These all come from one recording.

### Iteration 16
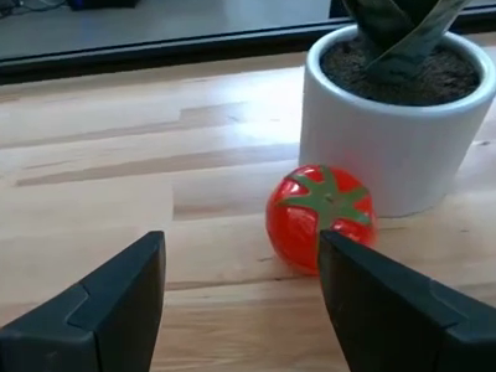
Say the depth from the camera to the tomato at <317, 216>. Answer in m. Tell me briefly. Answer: Close to 0.19 m.
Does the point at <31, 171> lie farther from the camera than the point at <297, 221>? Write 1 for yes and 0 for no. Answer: 1

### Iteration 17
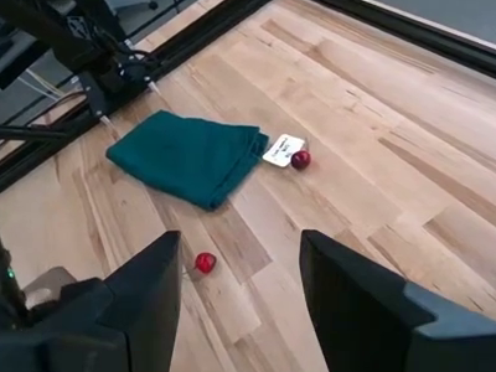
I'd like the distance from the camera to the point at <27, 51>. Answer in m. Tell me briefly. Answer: Around 0.99 m.
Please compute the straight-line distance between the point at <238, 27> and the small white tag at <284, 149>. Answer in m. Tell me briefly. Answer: Around 0.34 m, point to point.
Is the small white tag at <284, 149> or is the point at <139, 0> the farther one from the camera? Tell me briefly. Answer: The more distant is the point at <139, 0>.
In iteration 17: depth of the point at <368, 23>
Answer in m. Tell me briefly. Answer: The depth is 0.61 m.
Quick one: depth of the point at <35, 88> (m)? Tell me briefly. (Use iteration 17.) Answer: The camera is 2.73 m from the point at <35, 88>.
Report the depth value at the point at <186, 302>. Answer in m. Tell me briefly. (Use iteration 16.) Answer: 0.21 m, roughly.
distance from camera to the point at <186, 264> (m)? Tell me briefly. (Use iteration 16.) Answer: That's 0.22 m.
